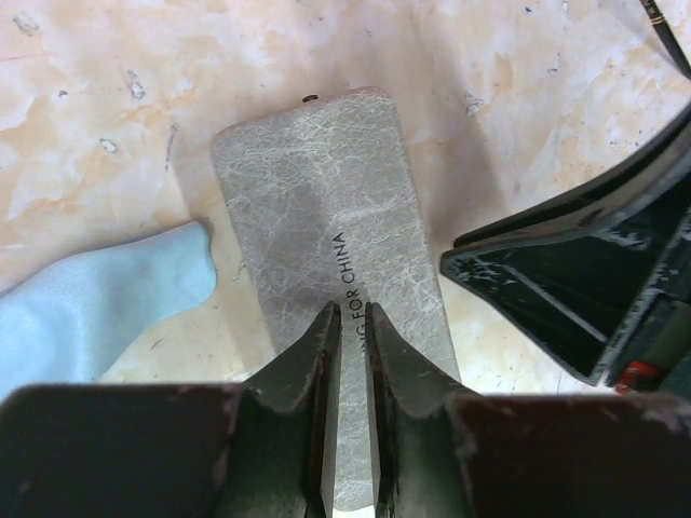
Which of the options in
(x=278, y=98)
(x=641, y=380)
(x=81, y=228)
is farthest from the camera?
(x=278, y=98)

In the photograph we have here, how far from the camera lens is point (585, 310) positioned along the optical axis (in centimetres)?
15.1

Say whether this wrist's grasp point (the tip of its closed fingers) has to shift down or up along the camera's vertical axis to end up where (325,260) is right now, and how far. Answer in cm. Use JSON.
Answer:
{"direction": "up", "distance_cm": 1.9}

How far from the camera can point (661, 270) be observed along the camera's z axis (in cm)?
11.6

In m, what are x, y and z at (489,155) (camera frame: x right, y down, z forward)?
(0.073, -0.054, 0.220)

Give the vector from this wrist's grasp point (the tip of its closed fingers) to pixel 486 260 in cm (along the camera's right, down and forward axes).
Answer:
(5.5, -1.9, 2.5)

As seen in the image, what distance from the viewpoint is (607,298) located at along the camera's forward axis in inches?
5.70

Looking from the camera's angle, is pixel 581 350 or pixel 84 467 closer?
pixel 84 467

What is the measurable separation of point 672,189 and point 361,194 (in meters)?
0.09

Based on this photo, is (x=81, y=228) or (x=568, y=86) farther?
(x=568, y=86)

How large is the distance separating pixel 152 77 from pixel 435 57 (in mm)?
128

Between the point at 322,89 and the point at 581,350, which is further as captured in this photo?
the point at 322,89

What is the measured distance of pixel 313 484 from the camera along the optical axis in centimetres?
7.0

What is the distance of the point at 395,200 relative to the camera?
0.15m

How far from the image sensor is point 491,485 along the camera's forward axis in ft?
0.10

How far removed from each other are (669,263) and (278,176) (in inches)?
4.70

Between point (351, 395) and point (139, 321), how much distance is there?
3.41 inches

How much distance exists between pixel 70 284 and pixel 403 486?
0.13 meters

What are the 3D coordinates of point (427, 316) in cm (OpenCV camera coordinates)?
(2.8, 2.1, 15.7)

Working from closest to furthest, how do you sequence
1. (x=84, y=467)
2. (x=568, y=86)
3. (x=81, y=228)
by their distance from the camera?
(x=84, y=467) < (x=81, y=228) < (x=568, y=86)

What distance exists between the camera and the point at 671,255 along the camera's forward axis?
0.371ft

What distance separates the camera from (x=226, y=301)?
18.2 centimetres

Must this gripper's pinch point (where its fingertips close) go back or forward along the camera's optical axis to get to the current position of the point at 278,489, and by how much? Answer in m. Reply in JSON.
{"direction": "back", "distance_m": 0.094}

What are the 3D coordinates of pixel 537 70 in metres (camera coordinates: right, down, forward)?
(0.101, -0.102, 0.226)

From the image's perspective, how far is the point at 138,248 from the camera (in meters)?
0.15

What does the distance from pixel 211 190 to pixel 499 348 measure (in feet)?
0.57

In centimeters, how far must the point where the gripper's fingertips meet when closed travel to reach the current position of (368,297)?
0.9
